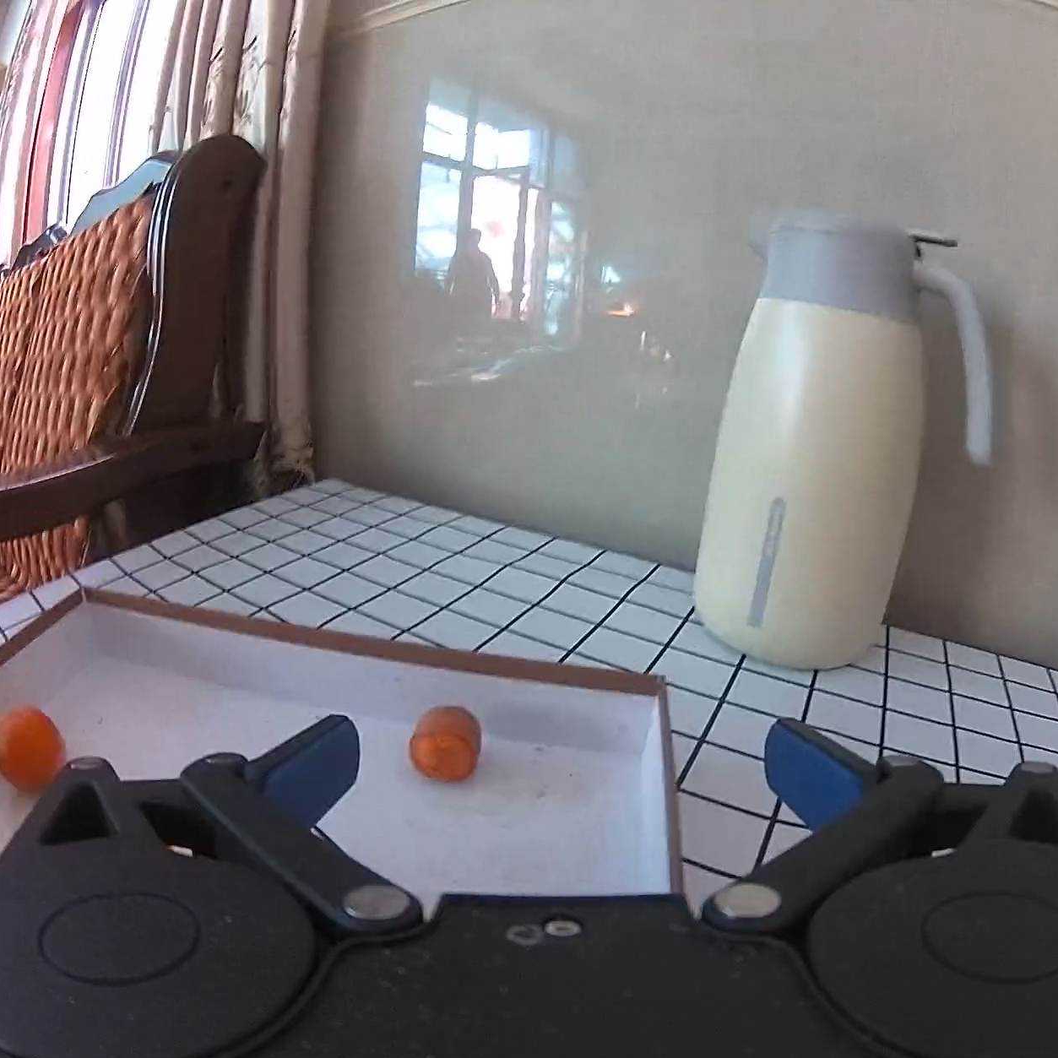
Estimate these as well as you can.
1. Is the small round orange fruit at (445,740) thinner than 5 cm in width?
A) Yes B) No
A
2. Which side is the cream thermos jug on compared to the small round orange fruit at (445,740) in the image, right or left?
A) left B) right
B
3. The small round orange fruit at (445,740) won't move. To reach it, does the cream thermos jug go up or down in the image?
A) up B) down
B
